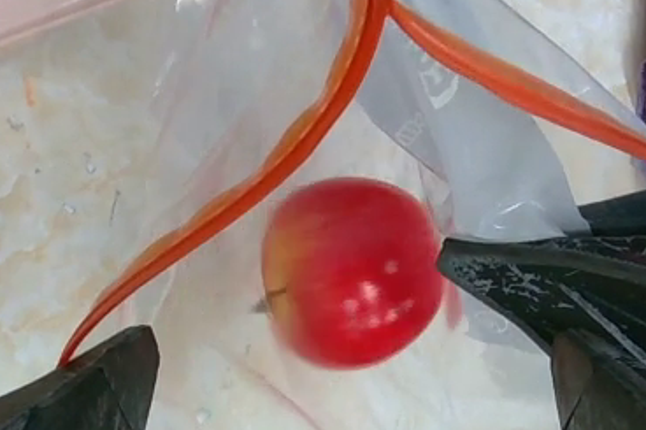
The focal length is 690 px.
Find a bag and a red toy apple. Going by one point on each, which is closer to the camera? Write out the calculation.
Bag: pixel (351, 416), depth: about 42.4 cm
Red toy apple: pixel (351, 248), depth: about 28.2 cm
Depths: 28.2 < 42.4
Answer: red toy apple
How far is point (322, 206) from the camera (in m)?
0.29
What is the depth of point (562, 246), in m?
0.16
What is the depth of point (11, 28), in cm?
19.7
